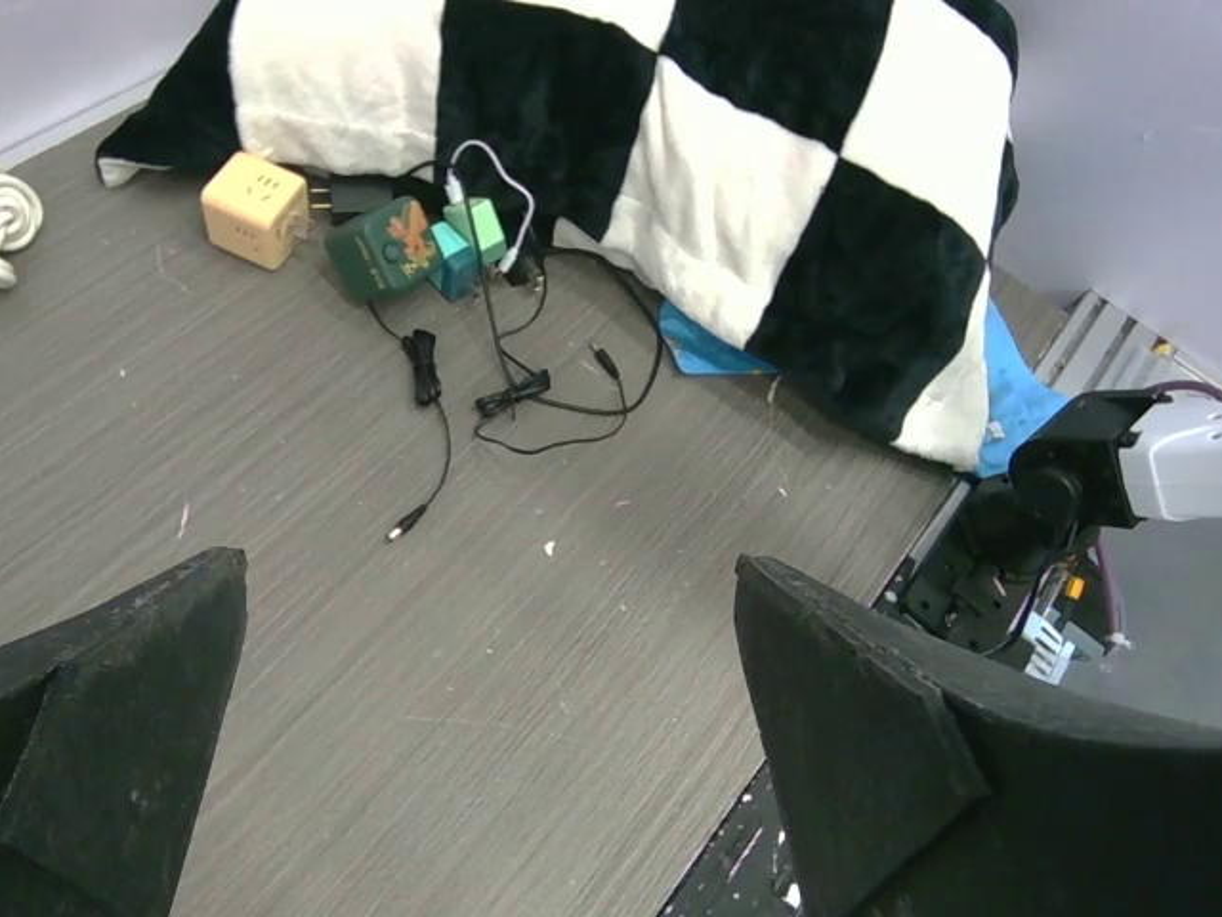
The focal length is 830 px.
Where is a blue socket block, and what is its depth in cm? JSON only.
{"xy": [453, 277], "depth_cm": 61.9}
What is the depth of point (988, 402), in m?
0.64
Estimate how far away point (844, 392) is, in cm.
59.1
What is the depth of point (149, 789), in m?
0.11
